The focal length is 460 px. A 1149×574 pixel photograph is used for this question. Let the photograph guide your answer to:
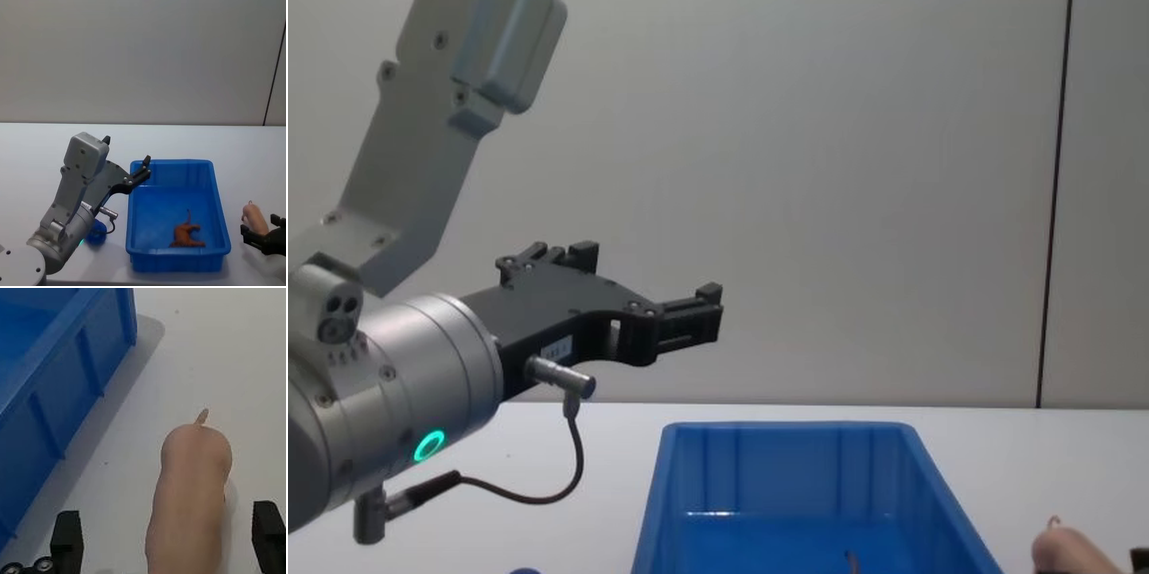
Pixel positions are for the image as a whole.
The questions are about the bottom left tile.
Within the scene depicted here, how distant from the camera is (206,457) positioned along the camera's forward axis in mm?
183

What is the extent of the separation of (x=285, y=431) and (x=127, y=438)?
8.6 cm

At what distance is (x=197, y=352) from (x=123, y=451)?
87mm

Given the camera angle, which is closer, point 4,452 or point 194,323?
point 4,452

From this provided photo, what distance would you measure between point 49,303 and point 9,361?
0.053 meters

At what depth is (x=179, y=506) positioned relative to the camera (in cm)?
17.3

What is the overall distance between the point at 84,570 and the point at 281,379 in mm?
155

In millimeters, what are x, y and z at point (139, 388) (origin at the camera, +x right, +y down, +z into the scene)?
(-2, -26, 277)

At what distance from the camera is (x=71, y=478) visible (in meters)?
0.242

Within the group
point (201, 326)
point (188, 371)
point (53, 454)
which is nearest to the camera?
point (53, 454)

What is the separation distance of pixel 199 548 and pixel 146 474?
0.078m

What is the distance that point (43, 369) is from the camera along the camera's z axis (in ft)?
0.652

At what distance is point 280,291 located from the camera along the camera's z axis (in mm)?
324

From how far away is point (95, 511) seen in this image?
0.229 meters

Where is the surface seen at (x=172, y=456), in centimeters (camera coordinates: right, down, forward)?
(1.2, 1.0, 18.7)

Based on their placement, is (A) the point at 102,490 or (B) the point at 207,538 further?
(A) the point at 102,490

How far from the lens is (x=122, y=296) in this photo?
0.865 feet

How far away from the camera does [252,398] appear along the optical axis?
26.4 cm

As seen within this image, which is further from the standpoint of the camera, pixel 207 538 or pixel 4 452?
pixel 4 452

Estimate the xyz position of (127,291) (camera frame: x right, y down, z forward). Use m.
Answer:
(-0.009, -0.081, 0.262)

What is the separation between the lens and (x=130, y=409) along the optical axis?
26.7 centimetres

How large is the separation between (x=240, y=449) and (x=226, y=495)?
3.0cm

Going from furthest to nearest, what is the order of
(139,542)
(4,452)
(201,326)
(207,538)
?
1. (201,326)
2. (139,542)
3. (4,452)
4. (207,538)
